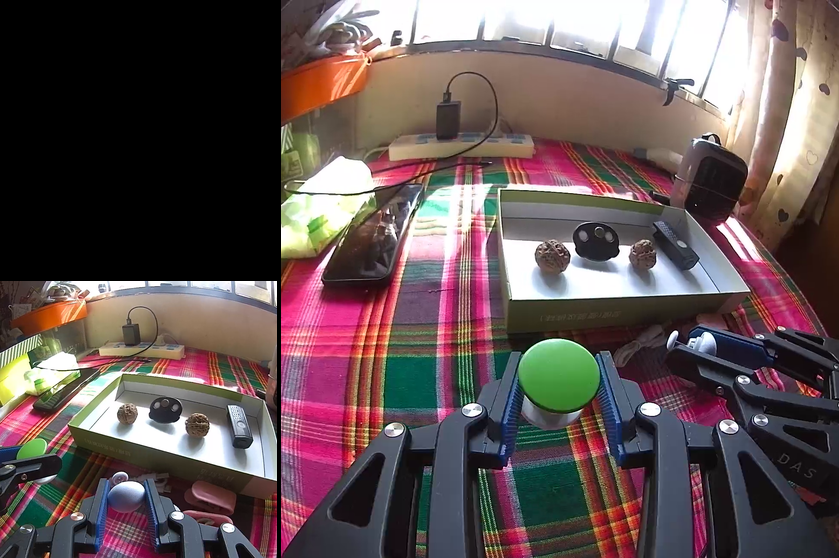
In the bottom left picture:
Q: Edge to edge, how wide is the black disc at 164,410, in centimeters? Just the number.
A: 4.4
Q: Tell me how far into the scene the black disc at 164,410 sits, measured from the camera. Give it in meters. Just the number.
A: 0.219
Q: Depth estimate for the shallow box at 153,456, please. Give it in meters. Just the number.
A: 0.159
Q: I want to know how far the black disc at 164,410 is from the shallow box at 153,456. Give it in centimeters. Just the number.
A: 8.7
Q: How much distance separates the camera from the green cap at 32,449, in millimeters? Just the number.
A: 138
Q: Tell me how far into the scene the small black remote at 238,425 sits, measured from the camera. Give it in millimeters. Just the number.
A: 175
